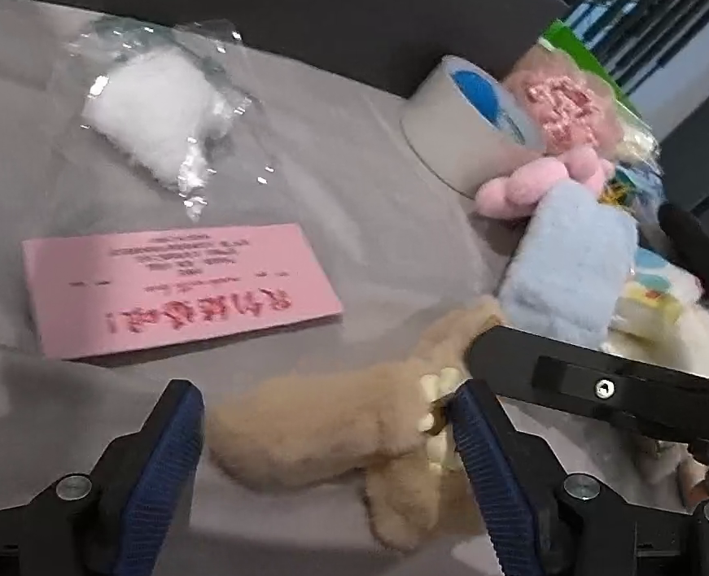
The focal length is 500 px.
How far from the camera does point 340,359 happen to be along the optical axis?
165 mm

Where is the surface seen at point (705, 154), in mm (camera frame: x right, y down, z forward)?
(1749, -625, 1985)

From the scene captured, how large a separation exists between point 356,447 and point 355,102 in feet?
0.672

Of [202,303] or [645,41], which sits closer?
[202,303]

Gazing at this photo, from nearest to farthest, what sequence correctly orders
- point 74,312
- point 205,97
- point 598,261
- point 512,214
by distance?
point 74,312 → point 205,97 → point 598,261 → point 512,214

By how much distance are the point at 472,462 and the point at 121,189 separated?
132 mm

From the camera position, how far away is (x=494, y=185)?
0.791 ft

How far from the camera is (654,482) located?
23.6 centimetres

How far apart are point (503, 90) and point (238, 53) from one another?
0.557 ft

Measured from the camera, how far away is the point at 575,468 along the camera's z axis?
0.206m

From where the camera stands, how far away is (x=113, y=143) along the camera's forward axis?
15.6 centimetres

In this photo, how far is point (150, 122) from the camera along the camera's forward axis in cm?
14.8

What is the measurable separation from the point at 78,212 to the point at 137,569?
0.110 m

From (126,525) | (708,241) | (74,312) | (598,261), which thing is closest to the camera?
(126,525)

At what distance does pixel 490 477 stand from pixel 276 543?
0.208 feet

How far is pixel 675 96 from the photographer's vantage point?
213.6 cm

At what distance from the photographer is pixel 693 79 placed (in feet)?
6.662

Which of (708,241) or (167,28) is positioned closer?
(167,28)

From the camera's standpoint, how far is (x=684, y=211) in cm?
33.3

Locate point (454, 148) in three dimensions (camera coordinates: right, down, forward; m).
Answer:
(0.054, -0.074, 0.258)

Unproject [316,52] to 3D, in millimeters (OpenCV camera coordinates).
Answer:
(-20, -129, 254)

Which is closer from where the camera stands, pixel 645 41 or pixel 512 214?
pixel 512 214

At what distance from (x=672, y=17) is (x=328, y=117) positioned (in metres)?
2.664
